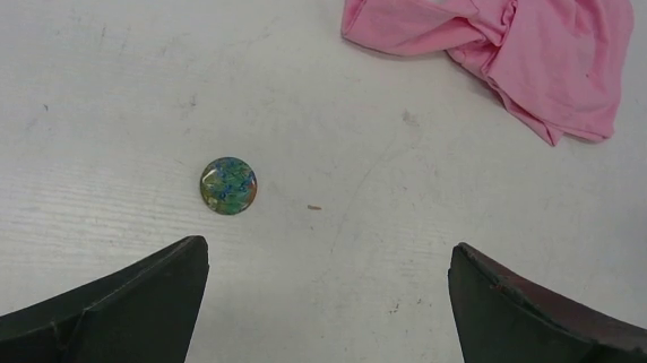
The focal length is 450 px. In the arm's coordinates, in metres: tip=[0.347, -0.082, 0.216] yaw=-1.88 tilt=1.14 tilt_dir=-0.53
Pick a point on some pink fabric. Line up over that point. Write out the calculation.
Pink fabric: pixel (538, 18)
Going straight down, the gripper lands at: (223, 271)
Offset right in the picture ≈ 0.276 m
Offset up in the picture ≈ 0.250 m
Picture right, in the arm's axes = (cos(yaw), sin(yaw)) = (cos(-1.88), sin(-1.88)) = (-0.304, -0.953)
Picture up, in the arm's axes = (-sin(yaw), cos(yaw)) = (0.953, -0.304)
Move = offset right × picture right + offset up × picture up = 0.276 × (-0.304, -0.953) + 0.250 × (0.953, -0.304) = (0.154, -0.339) m
New position = tip + move = (0.347, -0.082) + (0.154, -0.339) = (0.501, -0.421) m
Length of the move = √(0.154² + (-0.339)²) = 0.372 m
Lined up to begin with (within 0.02 m)? 0.372 ≥ 0.02, so no
